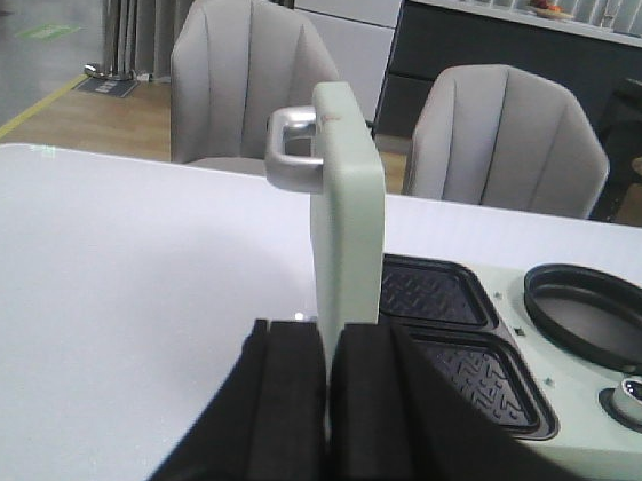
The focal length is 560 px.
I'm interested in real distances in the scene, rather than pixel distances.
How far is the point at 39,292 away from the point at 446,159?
1.020 meters

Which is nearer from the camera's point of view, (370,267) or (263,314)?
(370,267)

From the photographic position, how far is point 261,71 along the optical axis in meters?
1.660

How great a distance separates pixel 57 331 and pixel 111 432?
0.130 m

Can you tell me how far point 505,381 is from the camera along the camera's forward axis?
459 mm

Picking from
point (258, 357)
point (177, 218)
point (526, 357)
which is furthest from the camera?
point (177, 218)

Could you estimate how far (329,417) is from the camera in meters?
0.092

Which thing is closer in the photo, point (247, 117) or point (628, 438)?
point (628, 438)

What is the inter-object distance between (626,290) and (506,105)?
0.873m

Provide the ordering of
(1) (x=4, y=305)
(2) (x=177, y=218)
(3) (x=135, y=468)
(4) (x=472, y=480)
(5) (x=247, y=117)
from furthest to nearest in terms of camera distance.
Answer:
(5) (x=247, y=117) > (2) (x=177, y=218) > (1) (x=4, y=305) > (3) (x=135, y=468) > (4) (x=472, y=480)

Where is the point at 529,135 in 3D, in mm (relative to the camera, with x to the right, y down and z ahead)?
(513, -258, 1369)

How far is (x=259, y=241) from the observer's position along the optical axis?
711 millimetres

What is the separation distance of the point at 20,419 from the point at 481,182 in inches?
47.73

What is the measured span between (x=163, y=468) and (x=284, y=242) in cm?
64.7

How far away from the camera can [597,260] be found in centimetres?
84.2

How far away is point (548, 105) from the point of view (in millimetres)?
1356

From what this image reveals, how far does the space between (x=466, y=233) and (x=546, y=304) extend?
0.273 m

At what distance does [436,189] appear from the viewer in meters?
1.365

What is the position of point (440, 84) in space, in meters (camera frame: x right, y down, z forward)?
(0.285, -0.374, 1.331)

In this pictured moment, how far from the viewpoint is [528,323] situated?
21.07 inches

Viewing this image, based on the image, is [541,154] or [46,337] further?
[541,154]

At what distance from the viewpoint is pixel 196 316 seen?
22.01 inches

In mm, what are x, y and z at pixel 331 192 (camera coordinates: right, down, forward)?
(6, -27, 312)
